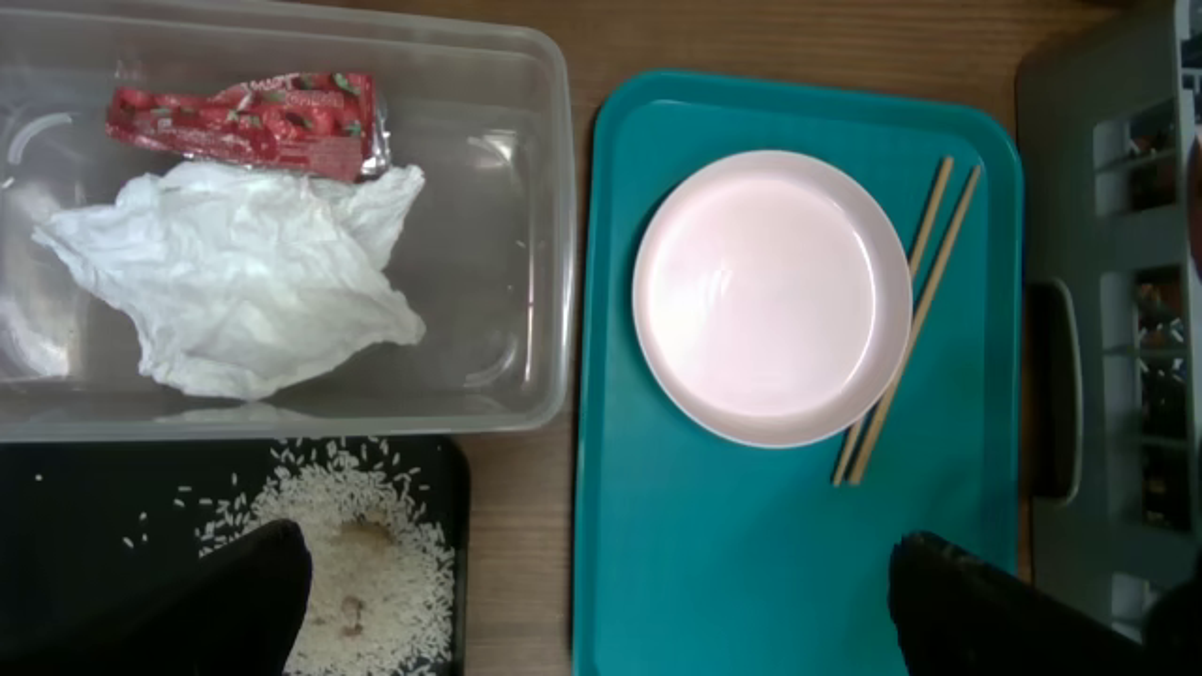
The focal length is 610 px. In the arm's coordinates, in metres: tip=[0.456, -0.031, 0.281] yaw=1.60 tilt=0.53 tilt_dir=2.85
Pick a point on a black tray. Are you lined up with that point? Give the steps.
Black tray: pixel (72, 569)
Going straight down, the gripper lands at: (521, 426)
Gap right in the picture ≈ -0.242 m
Gap up in the picture ≈ -0.084 m
Picture right, in the arm's axes = (cos(yaw), sin(yaw)) = (cos(1.60), sin(1.60)) = (-0.029, 1.000)
Picture up, in the arm's axes = (-sin(yaw), cos(yaw)) = (-1.000, -0.029)
Move = gap right · picture right + gap up · picture up = -0.242 · (-0.029, 1.000) + (-0.084) · (-1.000, -0.029) = (0.091, -0.240) m
New position = tip + move = (0.456, -0.031) + (0.091, -0.240) = (0.547, -0.271) m
Distance to move = √(0.091² + (-0.240)²) = 0.257 m
Lined up (within 0.02 m)? 0.257 ≥ 0.02, so no
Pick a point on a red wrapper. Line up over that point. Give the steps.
Red wrapper: pixel (293, 121)
Going straight down, the gripper lands at: (521, 426)
Gap right in the picture ≈ -0.120 m
Gap up in the picture ≈ 0.159 m
Picture right, in the arm's axes = (cos(yaw), sin(yaw)) = (cos(1.60), sin(1.60)) = (-0.029, 1.000)
Picture up, in the arm's axes = (-sin(yaw), cos(yaw)) = (-1.000, -0.029)
Move = gap right · picture right + gap up · picture up = -0.120 · (-0.029, 1.000) + 0.159 · (-1.000, -0.029) = (-0.156, -0.125) m
New position = tip + move = (0.456, -0.031) + (-0.156, -0.125) = (0.300, -0.156) m
Distance to move = √((-0.156)² + (-0.125)²) = 0.200 m
Lined up before the move (within 0.02 m)? 0.200 ≥ 0.02, so no
